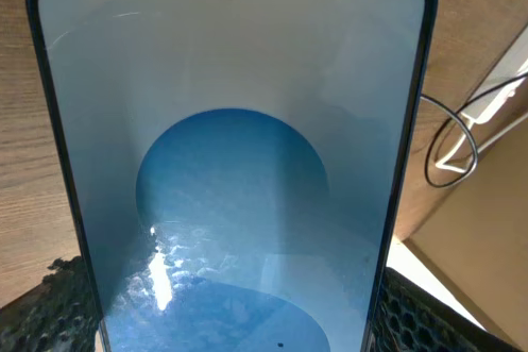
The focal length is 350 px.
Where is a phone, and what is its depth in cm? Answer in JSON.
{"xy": [232, 77], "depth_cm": 7.5}
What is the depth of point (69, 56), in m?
0.072
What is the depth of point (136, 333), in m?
0.100
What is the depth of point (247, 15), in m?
0.070
